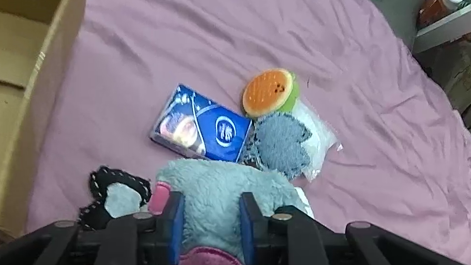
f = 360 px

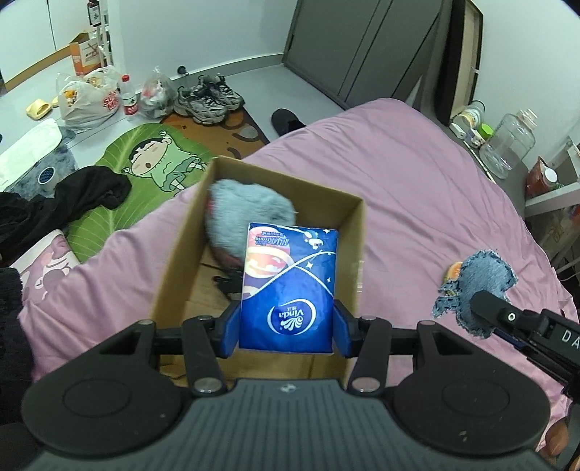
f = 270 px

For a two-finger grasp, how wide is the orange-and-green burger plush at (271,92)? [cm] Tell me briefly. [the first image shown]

Probably around 5.5cm.

